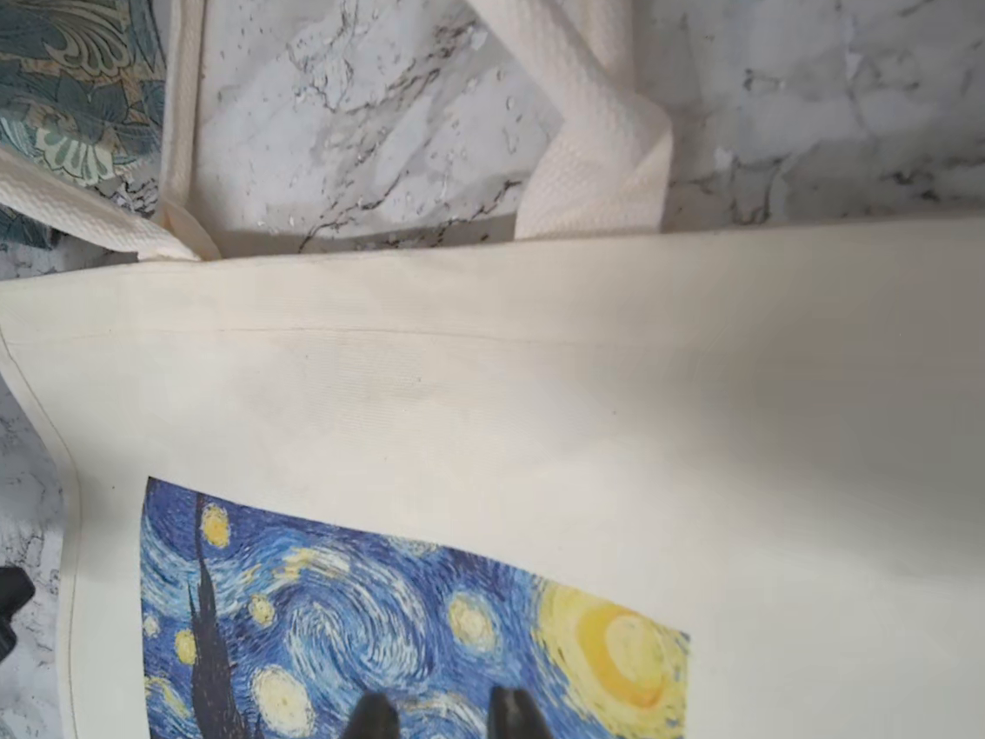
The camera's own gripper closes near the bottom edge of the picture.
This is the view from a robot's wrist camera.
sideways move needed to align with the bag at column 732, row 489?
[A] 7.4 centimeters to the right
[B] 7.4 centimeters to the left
A
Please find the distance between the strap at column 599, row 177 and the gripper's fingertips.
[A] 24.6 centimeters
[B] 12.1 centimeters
B
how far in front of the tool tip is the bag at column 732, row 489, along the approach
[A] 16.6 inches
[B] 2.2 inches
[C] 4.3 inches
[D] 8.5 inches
B
